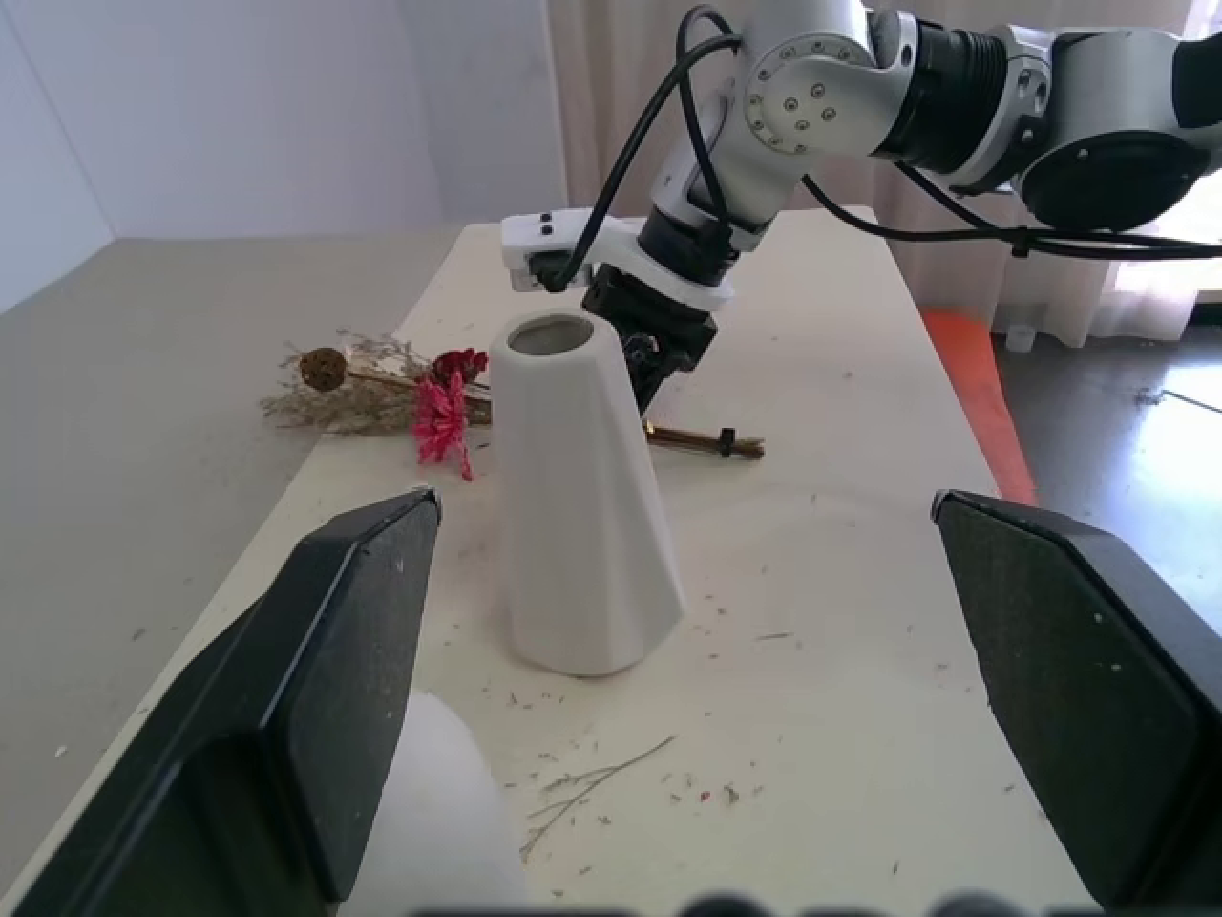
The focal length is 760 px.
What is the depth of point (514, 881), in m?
0.194
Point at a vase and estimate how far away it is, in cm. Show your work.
Location: (592, 572)
Endpoints: (502, 499), (656, 485)
Apparent span = √((656 - 502)² + (499 - 485)²) = 155 px
Real span ≈ 5.6 cm
Depth = focal length · real span / apparent span = 760 · 5.6 / 155 = 27.5 cm
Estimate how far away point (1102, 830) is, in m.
0.070
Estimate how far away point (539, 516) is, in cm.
26.7
